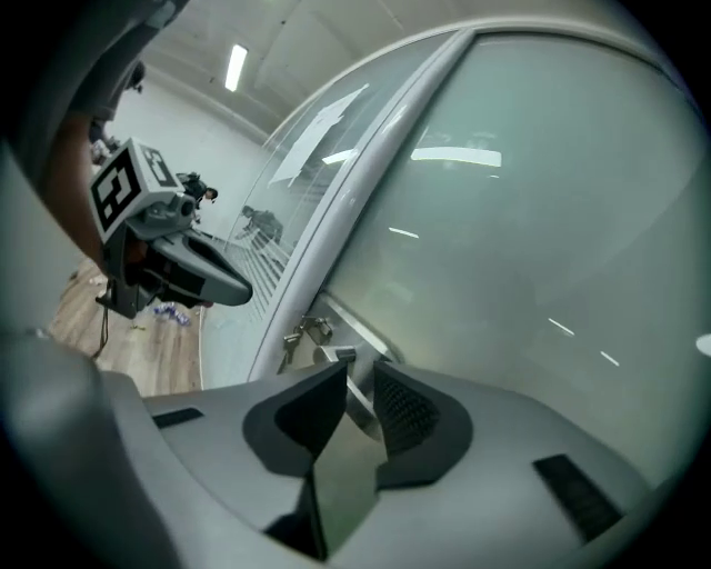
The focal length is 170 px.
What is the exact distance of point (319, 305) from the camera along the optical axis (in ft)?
0.858

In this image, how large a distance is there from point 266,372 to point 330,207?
1.047 feet

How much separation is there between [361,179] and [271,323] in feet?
0.964

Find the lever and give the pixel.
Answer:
(356, 391)

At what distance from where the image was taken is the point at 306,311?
273 millimetres

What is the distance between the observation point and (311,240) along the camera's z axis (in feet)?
0.857

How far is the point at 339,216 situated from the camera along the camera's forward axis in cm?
25.5

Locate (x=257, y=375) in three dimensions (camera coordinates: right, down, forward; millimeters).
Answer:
(-190, 178, 268)

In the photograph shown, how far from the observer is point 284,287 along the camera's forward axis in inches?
10.66

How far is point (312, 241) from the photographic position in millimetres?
259

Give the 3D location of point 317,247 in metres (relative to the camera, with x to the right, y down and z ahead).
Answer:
(-0.061, -0.054, 0.254)

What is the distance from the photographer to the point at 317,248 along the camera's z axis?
25.4cm

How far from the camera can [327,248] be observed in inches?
10.37
